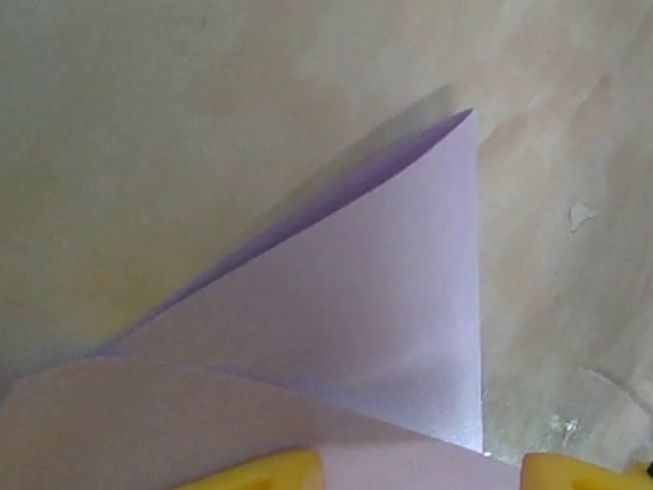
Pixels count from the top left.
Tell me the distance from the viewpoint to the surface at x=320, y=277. ~9.3 cm.
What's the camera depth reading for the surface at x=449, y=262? ~11.5 cm.
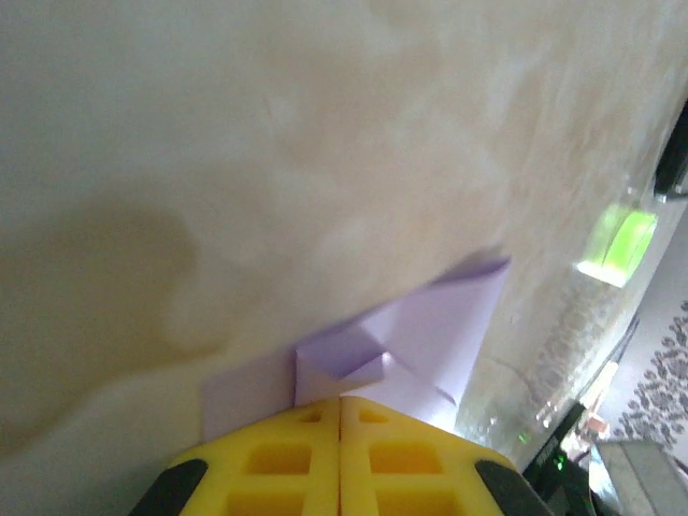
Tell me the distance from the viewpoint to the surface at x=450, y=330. ~12.2 cm.
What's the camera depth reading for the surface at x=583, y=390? ~45.3 cm.
